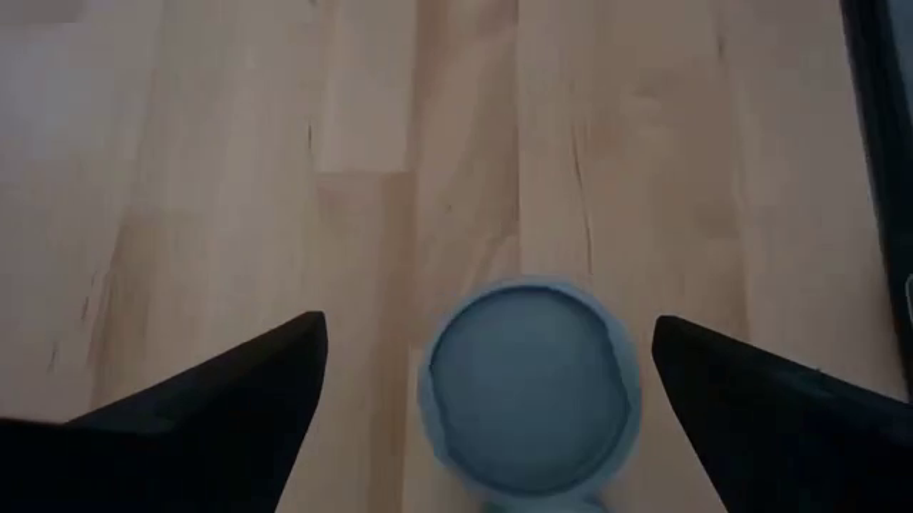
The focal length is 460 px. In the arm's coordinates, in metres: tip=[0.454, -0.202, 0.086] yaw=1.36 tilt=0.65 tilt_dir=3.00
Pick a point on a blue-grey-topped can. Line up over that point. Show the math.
Blue-grey-topped can: pixel (528, 388)
Spot straight below the gripper: (498, 355)
Offset right in the image ~ 0.009 m
Offset up in the image ~ -0.009 m
Image right, in the arm's axes = (cos(yaw), sin(yaw)) = (cos(1.36), sin(1.36)) = (0.209, 0.978)
Image up, in the arm's axes = (-sin(yaw), cos(yaw)) = (-0.978, 0.209)
Move = offset right * image right + offset up * image up = 0.009 * (0.209, 0.978) + (-0.009) * (-0.978, 0.209) = (0.011, 0.007) m
New position = tip + move = (0.454, -0.202) + (0.011, 0.007) = (0.465, -0.195) m
Length of the move = sqrt(0.011**2 + 0.007**2) = 0.013 m
Lined up before the move (within 0.02 m)? 0.013 < 0.02, so yes
